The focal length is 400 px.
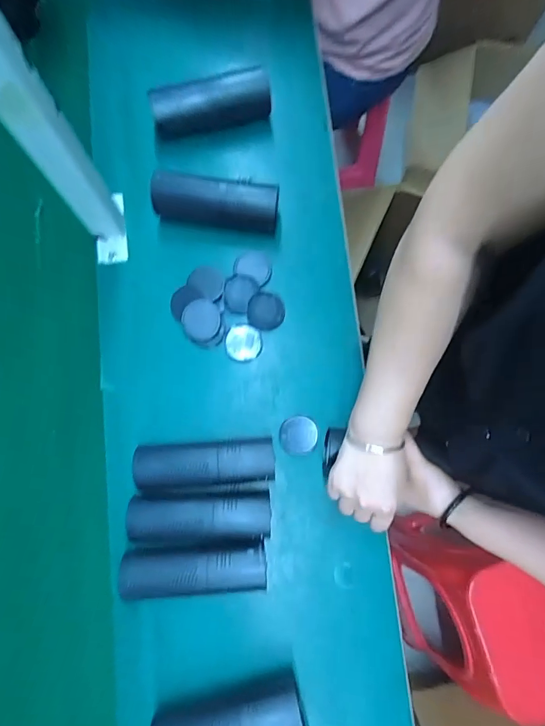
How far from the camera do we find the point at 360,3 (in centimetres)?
72.0

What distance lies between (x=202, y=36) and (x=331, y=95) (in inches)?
12.54

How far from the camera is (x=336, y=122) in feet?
3.214

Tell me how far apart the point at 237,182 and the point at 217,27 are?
0.294 metres

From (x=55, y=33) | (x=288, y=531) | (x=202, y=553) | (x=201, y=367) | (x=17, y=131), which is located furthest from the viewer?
(x=55, y=33)

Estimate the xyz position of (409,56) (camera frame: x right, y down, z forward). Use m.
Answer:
(0.275, -0.602, 0.864)

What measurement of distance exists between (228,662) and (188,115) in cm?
70.0

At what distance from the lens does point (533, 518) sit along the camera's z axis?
0.373 m

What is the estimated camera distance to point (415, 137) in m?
1.554

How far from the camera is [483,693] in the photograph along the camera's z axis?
0.736 m

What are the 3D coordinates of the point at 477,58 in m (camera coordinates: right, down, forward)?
(0.634, -0.928, 1.336)

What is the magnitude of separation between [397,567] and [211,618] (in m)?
0.710

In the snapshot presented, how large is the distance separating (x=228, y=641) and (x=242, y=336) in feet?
1.251

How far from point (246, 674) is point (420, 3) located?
3.557ft

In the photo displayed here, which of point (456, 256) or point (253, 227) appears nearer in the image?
point (456, 256)

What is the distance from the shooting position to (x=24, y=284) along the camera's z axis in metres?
0.612

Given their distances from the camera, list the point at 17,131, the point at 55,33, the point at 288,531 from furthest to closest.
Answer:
1. the point at 55,33
2. the point at 288,531
3. the point at 17,131

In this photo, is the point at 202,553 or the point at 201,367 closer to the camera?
the point at 202,553

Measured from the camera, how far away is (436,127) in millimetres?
1530

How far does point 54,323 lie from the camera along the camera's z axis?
0.647 metres

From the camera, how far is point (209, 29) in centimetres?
66.5

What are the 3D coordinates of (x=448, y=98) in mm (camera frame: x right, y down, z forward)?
(599, -885, 1452)

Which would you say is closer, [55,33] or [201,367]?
[201,367]
